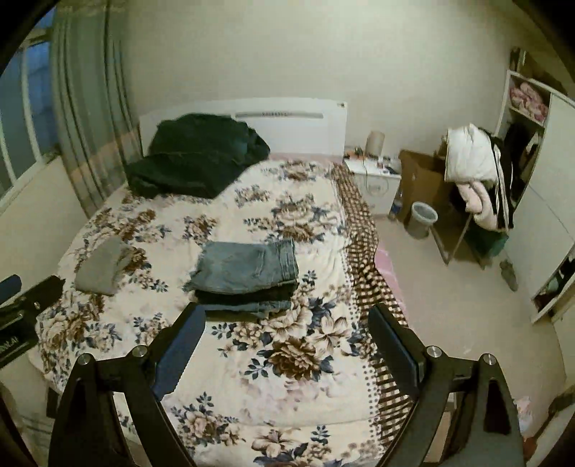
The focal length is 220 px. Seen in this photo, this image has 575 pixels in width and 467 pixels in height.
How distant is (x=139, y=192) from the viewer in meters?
1.17

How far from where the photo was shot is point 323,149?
5.496ft

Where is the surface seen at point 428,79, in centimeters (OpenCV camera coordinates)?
(124.9, -141.1, 118.9)

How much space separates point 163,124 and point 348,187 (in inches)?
54.41

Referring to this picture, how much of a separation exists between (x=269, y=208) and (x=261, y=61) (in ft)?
3.95

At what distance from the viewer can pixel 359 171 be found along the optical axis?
1.53 m

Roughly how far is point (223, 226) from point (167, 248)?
0.29 m

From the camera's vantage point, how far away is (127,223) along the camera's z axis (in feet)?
3.28

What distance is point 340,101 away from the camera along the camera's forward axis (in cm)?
145.5

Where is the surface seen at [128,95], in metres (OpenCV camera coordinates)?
(-1.370, -1.302, 1.237)

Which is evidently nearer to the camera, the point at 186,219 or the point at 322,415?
the point at 322,415

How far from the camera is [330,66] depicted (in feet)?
4.12

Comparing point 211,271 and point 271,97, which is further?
point 271,97

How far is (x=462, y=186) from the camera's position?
1.17m

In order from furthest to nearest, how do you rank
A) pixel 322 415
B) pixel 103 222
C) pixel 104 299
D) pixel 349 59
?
pixel 349 59 → pixel 103 222 → pixel 104 299 → pixel 322 415

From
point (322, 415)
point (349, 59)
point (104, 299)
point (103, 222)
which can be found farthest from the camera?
point (349, 59)

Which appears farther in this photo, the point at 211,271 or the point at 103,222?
the point at 103,222

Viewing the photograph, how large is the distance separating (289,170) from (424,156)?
4.678ft

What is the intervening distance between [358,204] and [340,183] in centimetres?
24.1

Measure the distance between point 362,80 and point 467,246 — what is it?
5.974 feet

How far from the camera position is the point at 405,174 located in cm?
165.9

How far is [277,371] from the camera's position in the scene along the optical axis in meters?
0.56

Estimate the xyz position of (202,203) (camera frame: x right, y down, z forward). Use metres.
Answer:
(-0.446, -0.214, 1.138)
